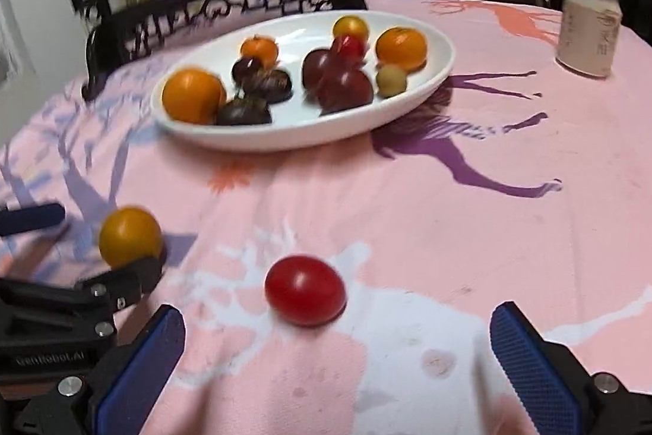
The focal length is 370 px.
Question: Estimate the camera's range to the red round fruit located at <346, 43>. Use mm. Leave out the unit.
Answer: 300

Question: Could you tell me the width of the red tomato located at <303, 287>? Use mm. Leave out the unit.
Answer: 33

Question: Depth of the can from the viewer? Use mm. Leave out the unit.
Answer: 259

